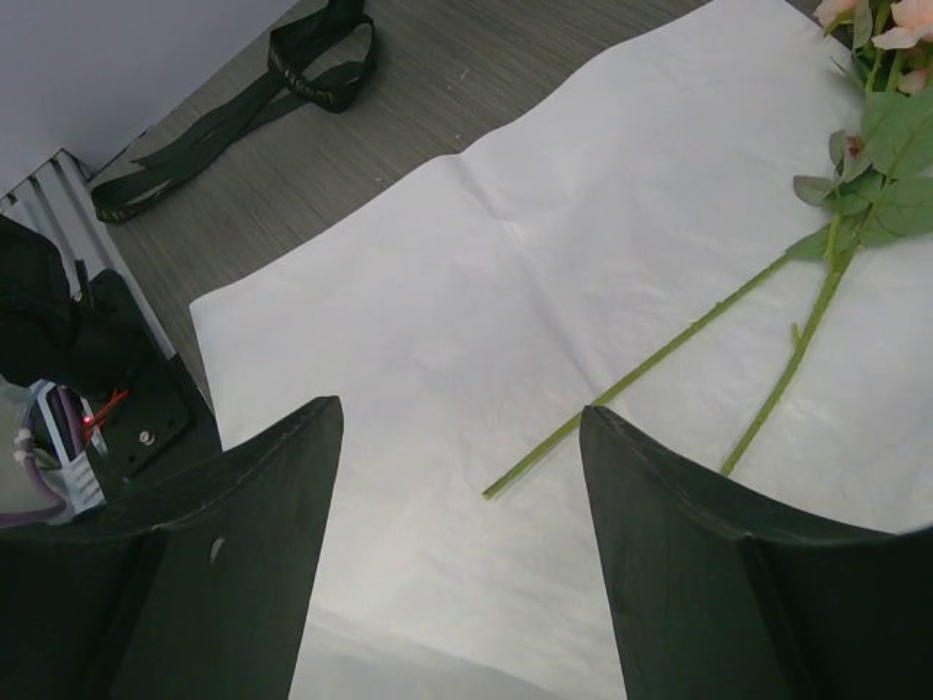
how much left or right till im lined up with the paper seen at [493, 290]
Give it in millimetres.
About 19 mm right, I think.

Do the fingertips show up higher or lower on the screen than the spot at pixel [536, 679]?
In the 2D image, the fingertips appear higher than the spot at pixel [536, 679].

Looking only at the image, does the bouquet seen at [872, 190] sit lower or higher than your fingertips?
In the image, the bouquet seen at [872, 190] appears higher than the fingertips.

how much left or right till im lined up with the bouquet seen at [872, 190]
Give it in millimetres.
About 229 mm right, I think.

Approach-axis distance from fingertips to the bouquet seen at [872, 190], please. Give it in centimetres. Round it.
The bouquet seen at [872, 190]: 19 cm.

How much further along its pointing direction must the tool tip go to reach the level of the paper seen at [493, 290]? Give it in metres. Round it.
Approximately 0.20 m.

